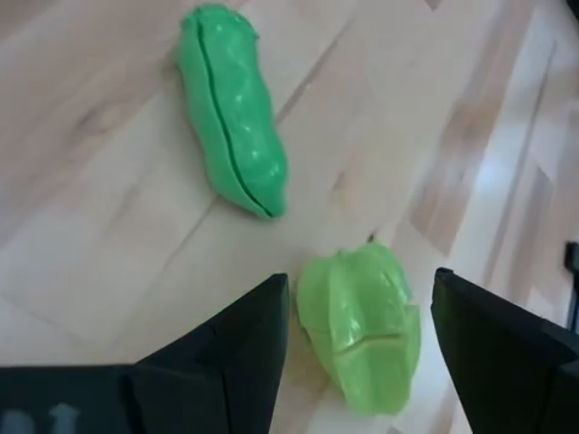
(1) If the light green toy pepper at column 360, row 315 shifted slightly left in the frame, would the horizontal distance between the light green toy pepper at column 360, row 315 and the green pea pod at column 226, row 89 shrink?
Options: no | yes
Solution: yes
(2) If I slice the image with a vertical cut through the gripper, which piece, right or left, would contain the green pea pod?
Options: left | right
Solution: left
